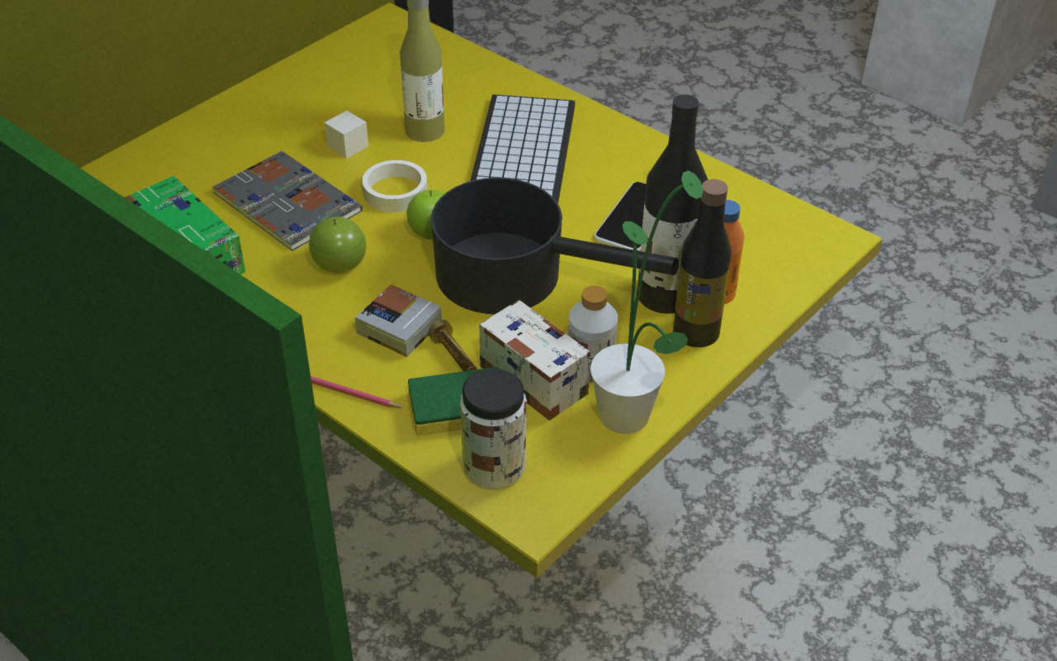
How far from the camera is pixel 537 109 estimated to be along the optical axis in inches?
80.29

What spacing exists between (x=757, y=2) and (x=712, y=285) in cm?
226.3

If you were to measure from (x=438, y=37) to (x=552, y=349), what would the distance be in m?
0.839

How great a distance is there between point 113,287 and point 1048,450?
1948mm

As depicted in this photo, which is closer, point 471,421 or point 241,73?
point 471,421

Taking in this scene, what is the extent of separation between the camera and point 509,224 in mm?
1832

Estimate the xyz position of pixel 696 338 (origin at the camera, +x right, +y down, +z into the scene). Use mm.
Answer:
(211, 10, 1676)

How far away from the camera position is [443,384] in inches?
62.99

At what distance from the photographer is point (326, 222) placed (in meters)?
1.755

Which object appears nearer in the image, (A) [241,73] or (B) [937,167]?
(A) [241,73]

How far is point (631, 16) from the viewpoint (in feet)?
11.856

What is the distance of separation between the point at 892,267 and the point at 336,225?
1520 mm

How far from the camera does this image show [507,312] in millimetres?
1623

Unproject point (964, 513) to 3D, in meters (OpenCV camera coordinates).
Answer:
(0.776, 0.326, 2.375)

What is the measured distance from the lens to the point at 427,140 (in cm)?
200.4

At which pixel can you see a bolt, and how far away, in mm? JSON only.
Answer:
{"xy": [445, 337], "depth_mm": 1666}

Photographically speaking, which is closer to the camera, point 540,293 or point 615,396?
point 615,396

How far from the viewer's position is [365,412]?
160.1 cm

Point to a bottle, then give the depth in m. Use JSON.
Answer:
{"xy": [704, 270], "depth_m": 1.599}
